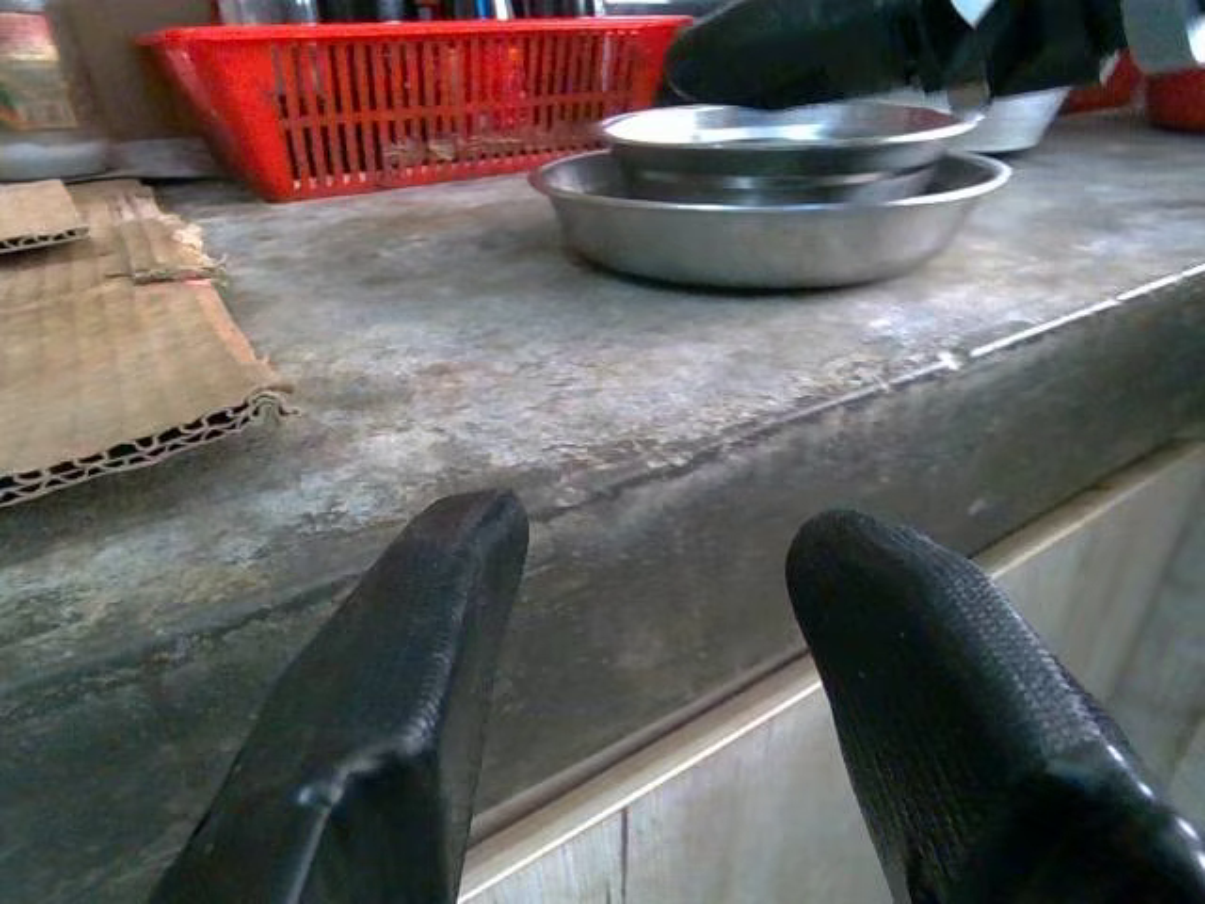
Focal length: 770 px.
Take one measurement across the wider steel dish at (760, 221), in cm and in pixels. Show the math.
Real size ≈ 13.4 cm
Opposite edges: (557, 219), (964, 223)
Apparent size = √((964 − 557)² + (223 − 219)²) = 407 px
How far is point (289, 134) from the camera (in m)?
0.401
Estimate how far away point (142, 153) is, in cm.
49.9
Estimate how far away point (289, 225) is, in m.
0.363
